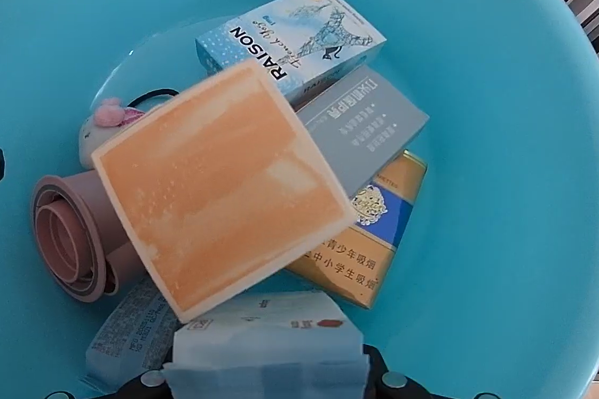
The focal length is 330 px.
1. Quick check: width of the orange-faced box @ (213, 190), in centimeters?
5.0 cm.
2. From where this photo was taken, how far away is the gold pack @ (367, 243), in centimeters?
15.5 cm.
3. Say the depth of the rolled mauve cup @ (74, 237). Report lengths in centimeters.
11.0 cm.
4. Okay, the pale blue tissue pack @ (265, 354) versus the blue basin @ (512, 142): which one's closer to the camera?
The pale blue tissue pack.
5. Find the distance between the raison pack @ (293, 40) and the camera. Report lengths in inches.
5.7 in.
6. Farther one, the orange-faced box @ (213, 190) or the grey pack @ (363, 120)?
The grey pack.
